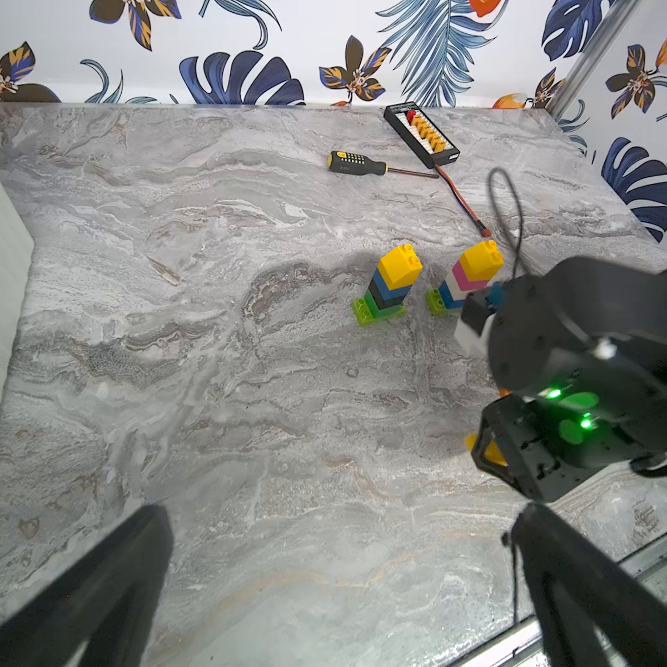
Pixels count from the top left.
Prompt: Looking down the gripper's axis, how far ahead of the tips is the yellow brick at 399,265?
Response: Roughly 12.3 in

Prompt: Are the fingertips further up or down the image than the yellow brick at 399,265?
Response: Down

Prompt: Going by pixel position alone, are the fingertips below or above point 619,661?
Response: Above

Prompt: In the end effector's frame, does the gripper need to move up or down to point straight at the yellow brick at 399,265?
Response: Down

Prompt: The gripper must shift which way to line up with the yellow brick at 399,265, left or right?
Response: Right

